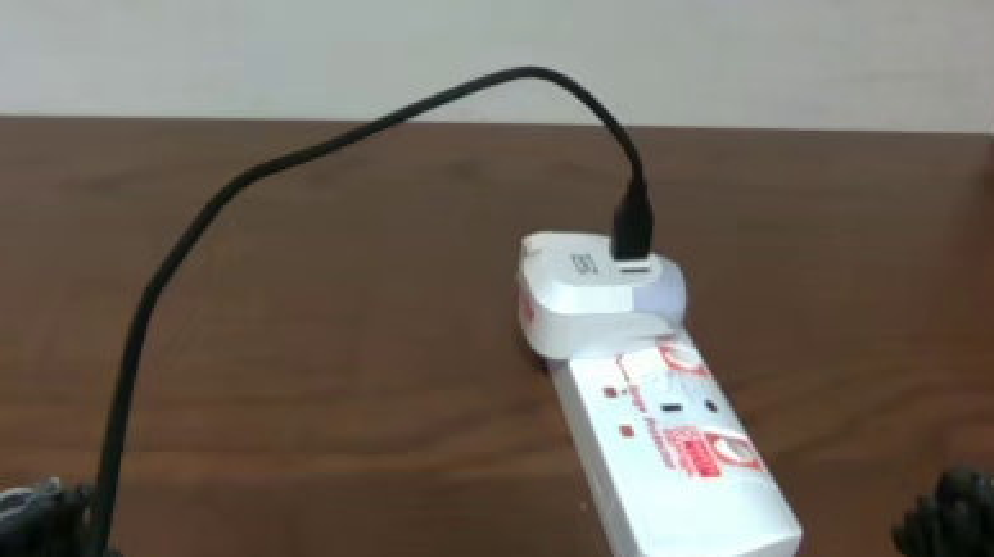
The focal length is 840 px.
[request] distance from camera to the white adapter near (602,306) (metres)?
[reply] Approximately 0.340 m.
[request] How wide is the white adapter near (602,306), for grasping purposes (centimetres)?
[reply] It measures about 7.0 cm.
